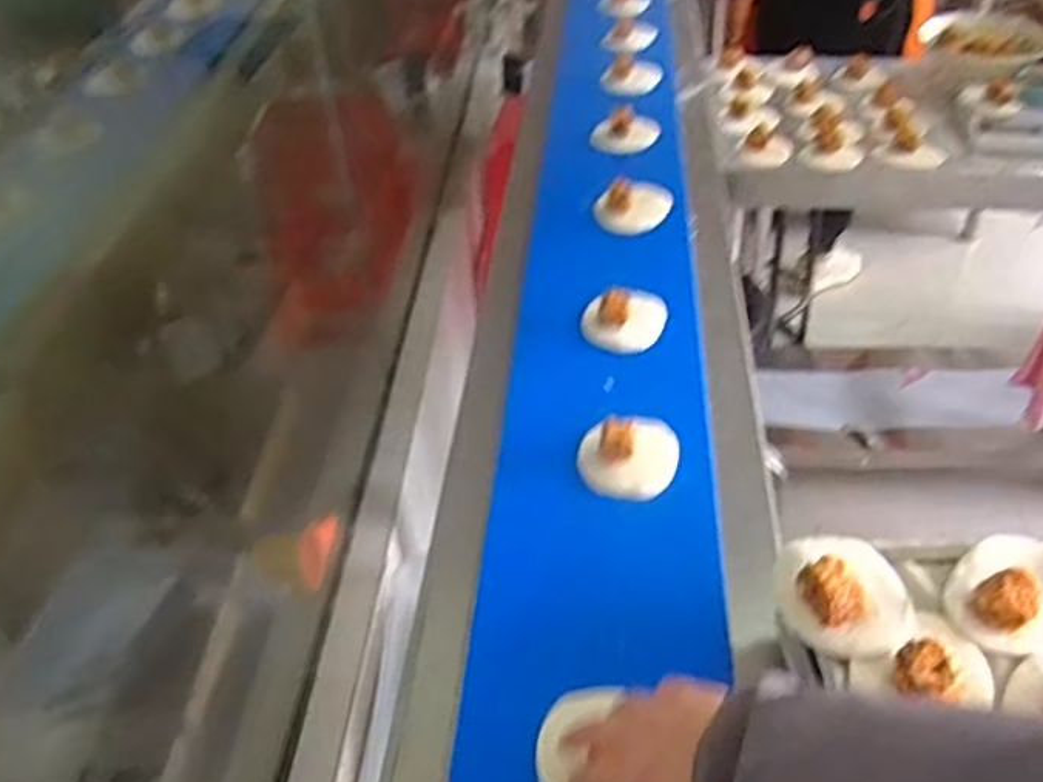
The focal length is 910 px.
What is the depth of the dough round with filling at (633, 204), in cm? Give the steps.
Opposite edges: (592, 207), (673, 207)
Actual span ≈ 10.5 cm
Apparent span = 673 − 592 = 81 px
Distance from the camera = focal length × actual span / apparent span = 910 × 10.5 / 81 = 118.0 cm
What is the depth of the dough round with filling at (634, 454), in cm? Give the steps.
Opposite edges: (575, 459), (680, 459)
Actual span ≈ 9.7 cm
Apparent span = 680 − 575 = 105 px
Distance from the camera = focal length × actual span / apparent span = 910 × 9.7 / 105 = 84.1 cm
